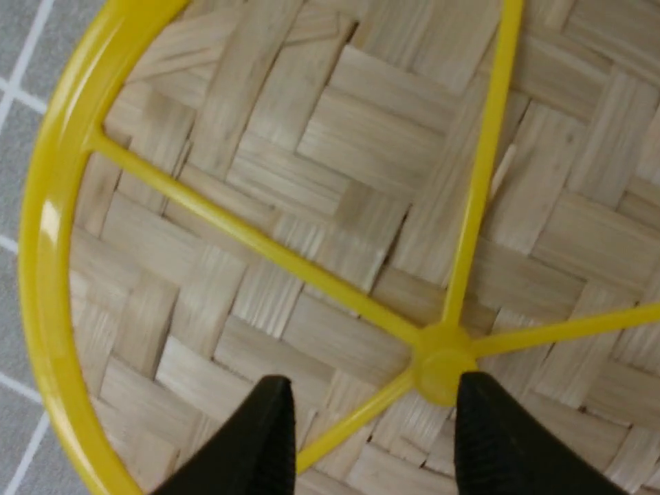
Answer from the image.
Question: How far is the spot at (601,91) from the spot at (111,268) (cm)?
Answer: Approx. 12.4 cm

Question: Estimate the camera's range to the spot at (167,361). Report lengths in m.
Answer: Approx. 0.165 m

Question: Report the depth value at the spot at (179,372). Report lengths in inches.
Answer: Approx. 6.5 in

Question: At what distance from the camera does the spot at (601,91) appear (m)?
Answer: Approx. 0.131 m

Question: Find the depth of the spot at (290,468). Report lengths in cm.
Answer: Approx. 10.7 cm

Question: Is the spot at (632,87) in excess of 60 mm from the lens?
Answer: Yes

